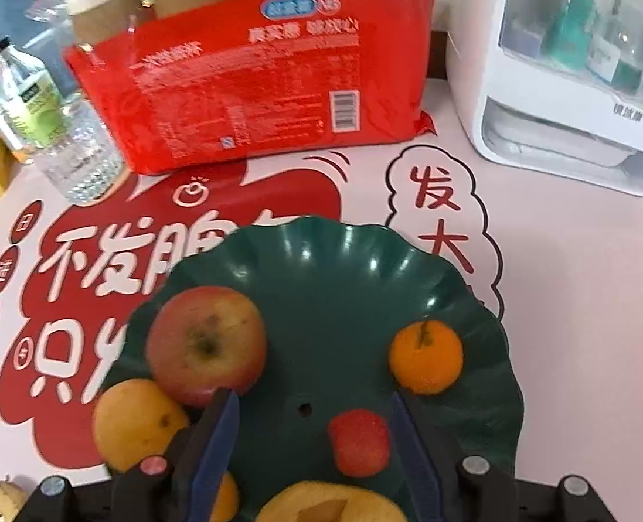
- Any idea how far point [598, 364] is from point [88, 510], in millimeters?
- 283 millimeters
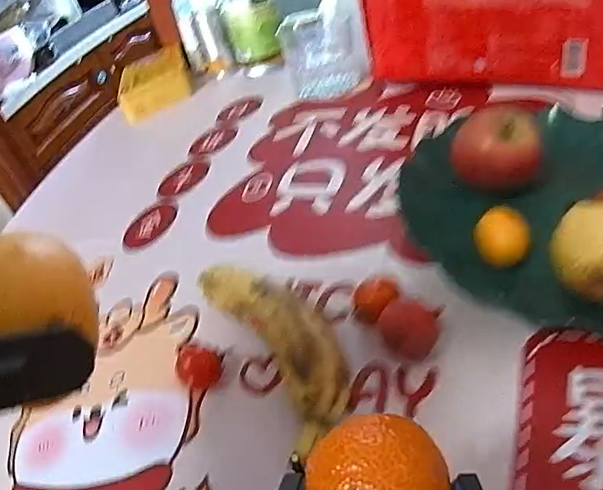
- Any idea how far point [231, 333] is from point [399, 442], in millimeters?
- 219 millimeters
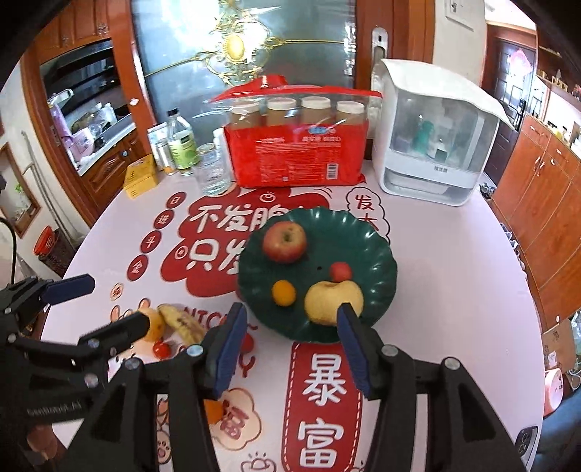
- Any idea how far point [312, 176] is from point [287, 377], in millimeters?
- 382 millimeters
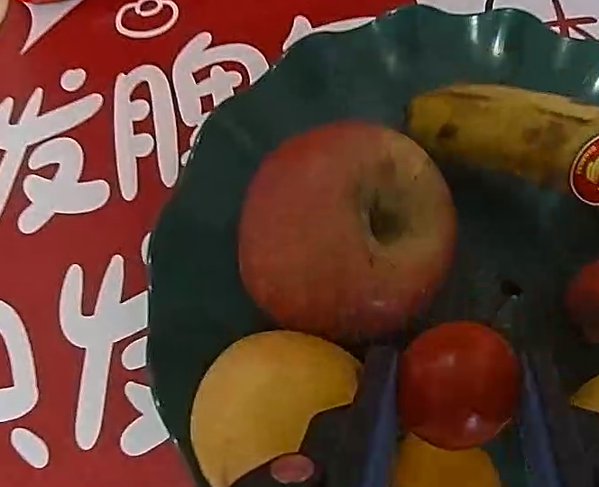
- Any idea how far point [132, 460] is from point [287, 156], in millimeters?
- 117 millimeters
